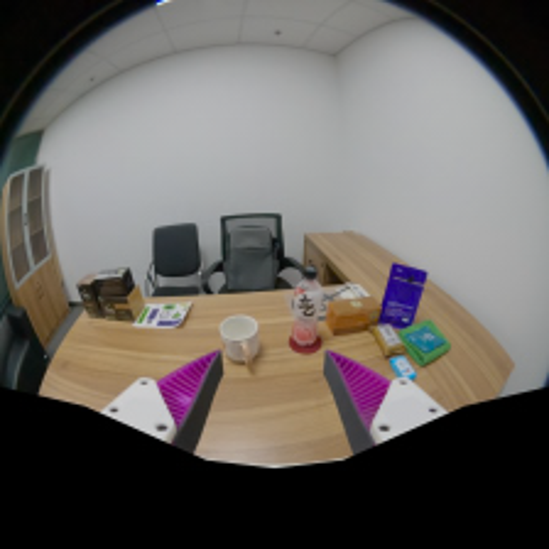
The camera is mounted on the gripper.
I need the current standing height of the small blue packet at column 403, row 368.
I'd say 2.2 cm.

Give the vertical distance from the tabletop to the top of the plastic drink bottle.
It reaches 18.8 cm.

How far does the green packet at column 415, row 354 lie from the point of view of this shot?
The camera is 45.5 cm from the green packet at column 415, row 354.

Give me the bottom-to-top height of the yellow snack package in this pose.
I'd say 3.4 cm.

